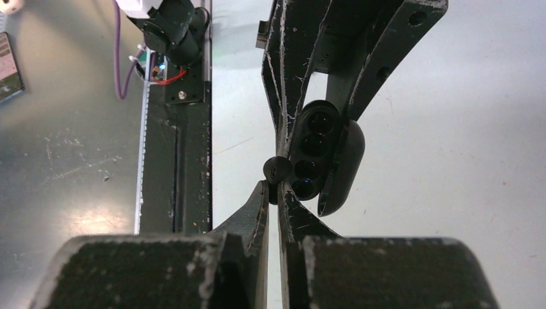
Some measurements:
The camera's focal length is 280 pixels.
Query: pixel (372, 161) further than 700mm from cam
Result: No.
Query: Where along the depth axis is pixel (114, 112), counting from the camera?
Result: 51.8cm.
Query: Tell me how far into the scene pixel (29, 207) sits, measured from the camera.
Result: 49.0cm.
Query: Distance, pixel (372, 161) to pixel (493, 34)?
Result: 31.4cm.
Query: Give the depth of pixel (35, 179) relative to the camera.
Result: 50.3cm.
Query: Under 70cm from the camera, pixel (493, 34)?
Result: Yes.
